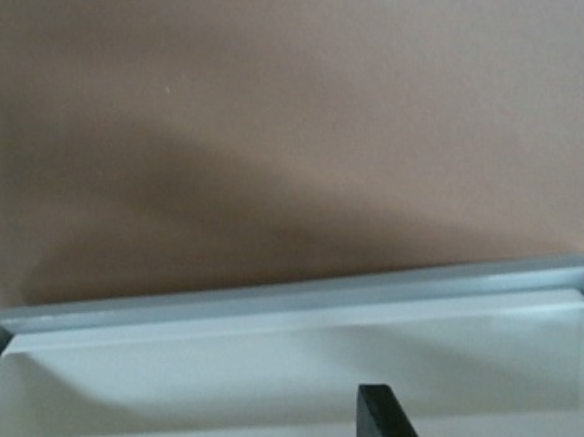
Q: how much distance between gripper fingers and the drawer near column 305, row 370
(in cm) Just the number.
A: 12.0
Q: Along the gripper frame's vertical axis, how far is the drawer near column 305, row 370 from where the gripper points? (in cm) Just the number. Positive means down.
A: 3.6
